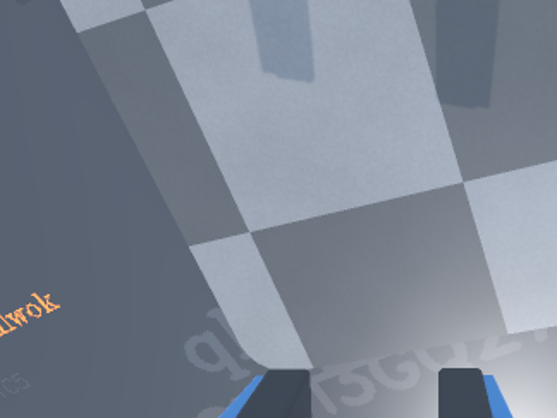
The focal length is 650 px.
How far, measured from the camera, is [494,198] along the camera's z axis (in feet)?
0.44

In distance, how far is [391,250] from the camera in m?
0.15

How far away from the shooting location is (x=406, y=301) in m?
0.15

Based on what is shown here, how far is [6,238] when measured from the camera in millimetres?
181

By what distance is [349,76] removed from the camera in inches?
5.22

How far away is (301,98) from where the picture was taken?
138mm

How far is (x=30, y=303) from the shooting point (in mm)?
189

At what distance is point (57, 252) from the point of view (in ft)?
0.58
